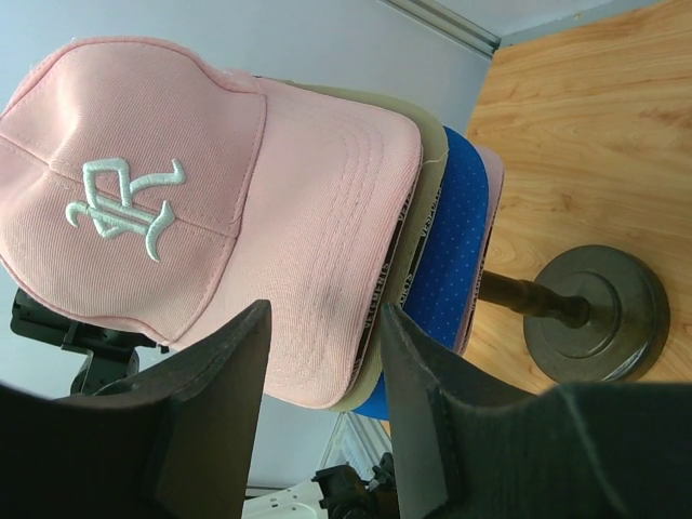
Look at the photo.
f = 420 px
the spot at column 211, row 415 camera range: 8 centimetres
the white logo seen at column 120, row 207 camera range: 18 centimetres
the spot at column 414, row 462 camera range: 8 centimetres
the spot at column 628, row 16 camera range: 51 centimetres
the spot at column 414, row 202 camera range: 16 centimetres
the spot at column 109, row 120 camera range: 18 centimetres
